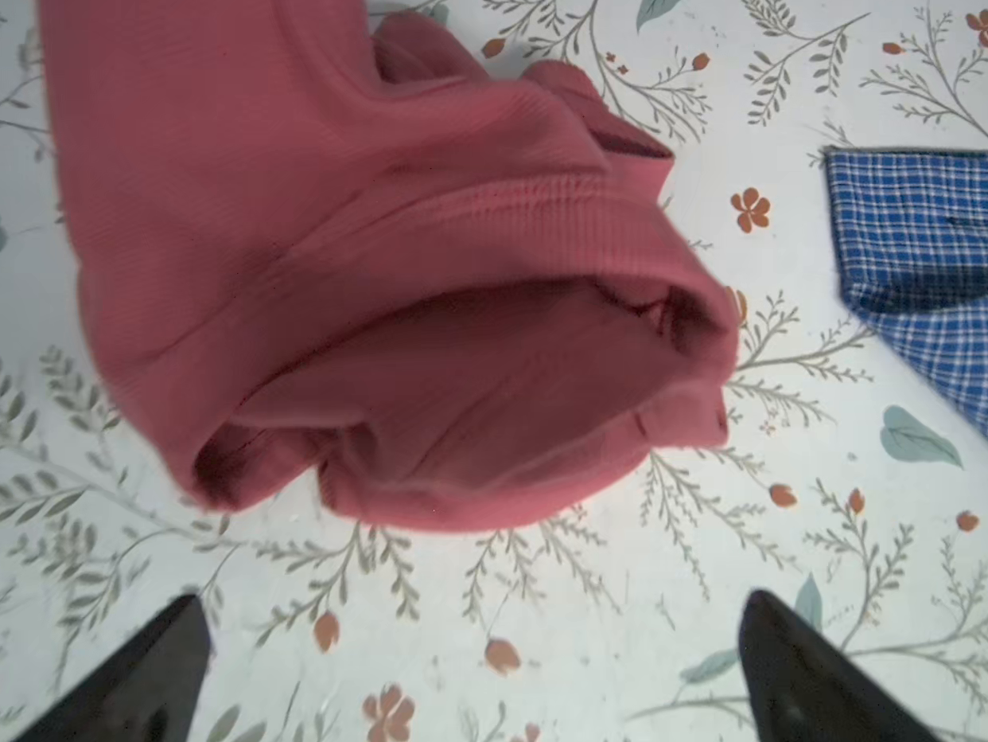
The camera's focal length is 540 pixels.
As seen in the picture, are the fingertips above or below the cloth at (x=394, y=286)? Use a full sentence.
The fingertips appear below the cloth at (x=394, y=286) in the picture.
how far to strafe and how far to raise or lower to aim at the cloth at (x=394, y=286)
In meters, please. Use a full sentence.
Pointing the fingers straight at the cloth at (x=394, y=286) calls for a shift of 0.016 meters left and 0.040 meters up.
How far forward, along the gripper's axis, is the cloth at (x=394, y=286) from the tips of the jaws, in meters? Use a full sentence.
Measured along the approach axis, the fingertips are short of the cloth at (x=394, y=286) by 0.047 meters.
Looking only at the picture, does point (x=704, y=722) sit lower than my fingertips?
Yes.
